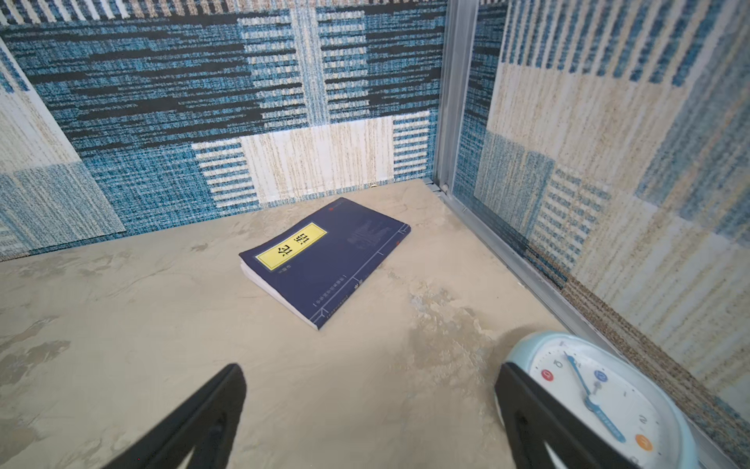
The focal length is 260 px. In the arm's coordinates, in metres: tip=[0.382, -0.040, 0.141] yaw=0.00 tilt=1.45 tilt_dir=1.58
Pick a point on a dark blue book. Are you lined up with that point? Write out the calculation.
Dark blue book: pixel (324, 260)
Where the gripper would land if lowered vertically: below the image
Gap right in the image: about -0.069 m
Gap up in the image: about 0.209 m
Image right, in the arm's axes = (cos(yaw), sin(yaw)) = (cos(0.00), sin(0.00)) = (1.000, 0.000)
Image up, in the arm's axes = (-sin(yaw), cos(yaw)) = (0.000, 1.000)
Move = gap right * image right + gap up * image up = -0.069 * (1.000, 0.000) + 0.209 * (0.000, 1.000) = (-0.069, 0.209) m
Goal = tip + move = (0.382, -0.040) + (-0.069, 0.209) = (0.313, 0.169) m
Distance to move = sqrt((-0.069)^2 + 0.209^2) = 0.220 m
Lined up (within 0.02 m)? 0.220 >= 0.02, so no
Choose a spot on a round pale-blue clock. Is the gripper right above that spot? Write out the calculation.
Round pale-blue clock: pixel (600, 405)
Where the gripper would land if lowered vertically: below the image
Gap right in the image: about 0.143 m
Gap up in the image: about 0.035 m
Image right, in the arm's axes = (cos(yaw), sin(yaw)) = (cos(0.00), sin(0.00)) = (1.000, 0.000)
Image up, in the arm's axes = (-sin(yaw), cos(yaw)) = (0.000, 1.000)
Move = gap right * image right + gap up * image up = 0.143 * (1.000, 0.000) + 0.035 * (0.000, 1.000) = (0.143, 0.035) m
Goal = tip + move = (0.382, -0.040) + (0.143, 0.035) = (0.525, -0.005) m
Distance to move = sqrt(0.143^2 + 0.035^2) = 0.147 m
Lined up (within 0.02 m)? 0.147 >= 0.02, so no
